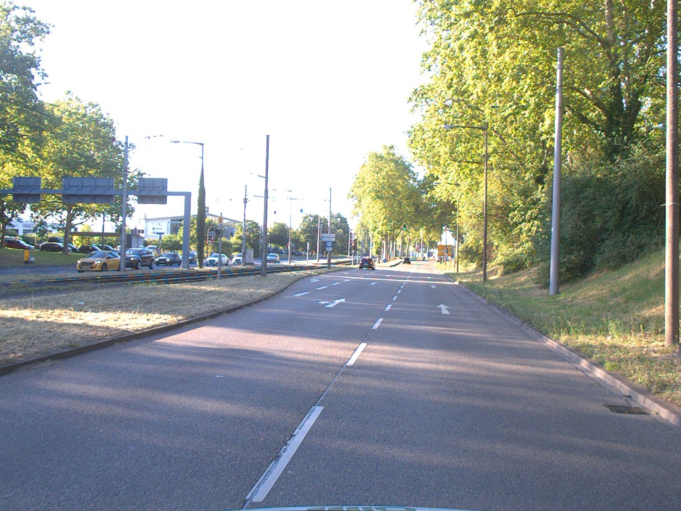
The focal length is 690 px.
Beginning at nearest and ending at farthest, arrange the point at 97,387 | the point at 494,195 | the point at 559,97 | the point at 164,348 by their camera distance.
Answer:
the point at 97,387, the point at 164,348, the point at 559,97, the point at 494,195

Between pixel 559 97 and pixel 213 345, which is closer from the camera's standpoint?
pixel 213 345

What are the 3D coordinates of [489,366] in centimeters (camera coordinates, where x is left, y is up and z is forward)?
(-227, -162, 1054)

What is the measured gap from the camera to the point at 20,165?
65.4m

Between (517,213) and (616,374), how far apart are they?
3936cm

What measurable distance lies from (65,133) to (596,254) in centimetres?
5232

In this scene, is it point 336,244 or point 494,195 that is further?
point 336,244

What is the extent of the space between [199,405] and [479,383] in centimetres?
383

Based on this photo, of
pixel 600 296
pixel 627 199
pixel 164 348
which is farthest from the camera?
pixel 627 199

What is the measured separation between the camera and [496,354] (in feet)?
40.0

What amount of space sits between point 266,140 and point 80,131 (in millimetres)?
40863

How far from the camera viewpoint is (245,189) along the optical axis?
72.0 m

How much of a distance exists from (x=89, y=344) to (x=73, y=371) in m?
1.83

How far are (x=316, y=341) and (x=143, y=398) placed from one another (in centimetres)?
600

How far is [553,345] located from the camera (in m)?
14.1

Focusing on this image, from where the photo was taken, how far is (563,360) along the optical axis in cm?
1178

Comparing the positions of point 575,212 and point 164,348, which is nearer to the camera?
point 164,348

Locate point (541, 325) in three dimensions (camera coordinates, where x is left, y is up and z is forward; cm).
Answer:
(-481, -160, 1662)

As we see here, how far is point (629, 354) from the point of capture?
11028 millimetres

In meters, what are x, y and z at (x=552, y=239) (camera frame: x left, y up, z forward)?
(-8.51, 0.63, 27.78)

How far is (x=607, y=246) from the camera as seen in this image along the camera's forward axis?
2826 centimetres

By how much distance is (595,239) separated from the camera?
29.6m

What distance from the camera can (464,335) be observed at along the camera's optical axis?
1502 cm
